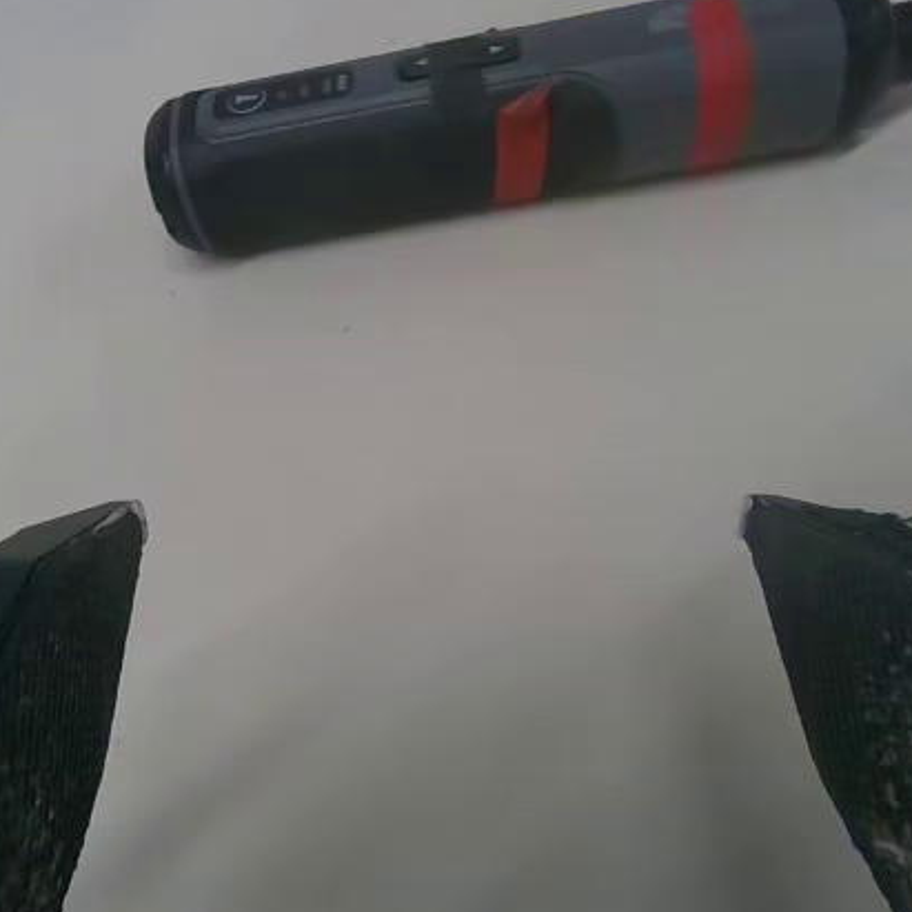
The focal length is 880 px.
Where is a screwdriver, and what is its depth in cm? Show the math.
Location: (551, 100)
Edge pixels: (565, 21), (596, 189)
Size in the image = √((596 - 565)² + (189 - 21)²) = 171 px
True size ≈ 3.2 cm
Distance from the camera = focal length · true size / size in the image = 880 · 3.2 / 171 = 16.5 cm
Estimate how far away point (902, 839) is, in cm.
7.2
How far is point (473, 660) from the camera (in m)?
0.113
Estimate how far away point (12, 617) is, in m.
0.068
